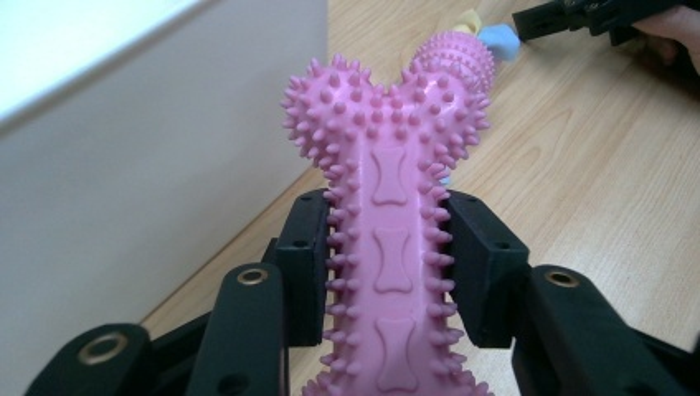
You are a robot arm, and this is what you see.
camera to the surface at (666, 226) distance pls ~23.4 cm
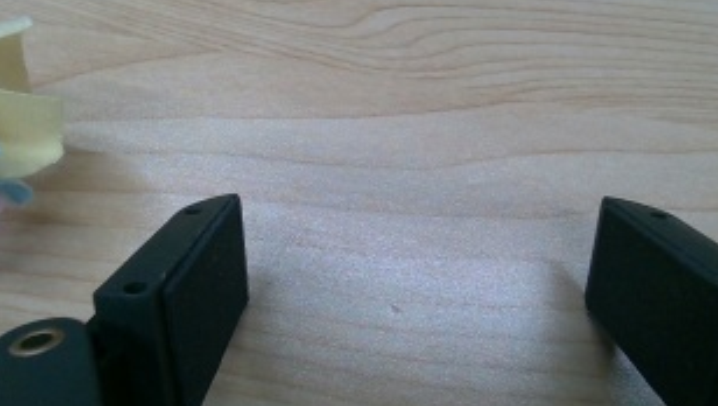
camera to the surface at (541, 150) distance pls ~11.7 cm
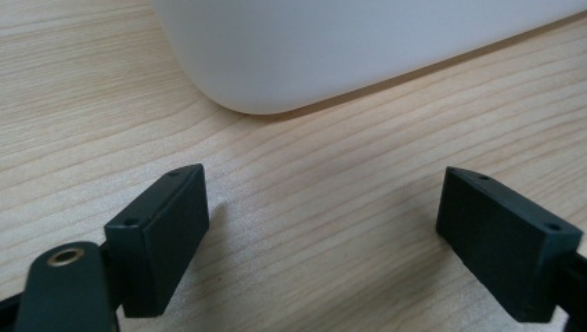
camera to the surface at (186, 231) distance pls ~7.8 cm
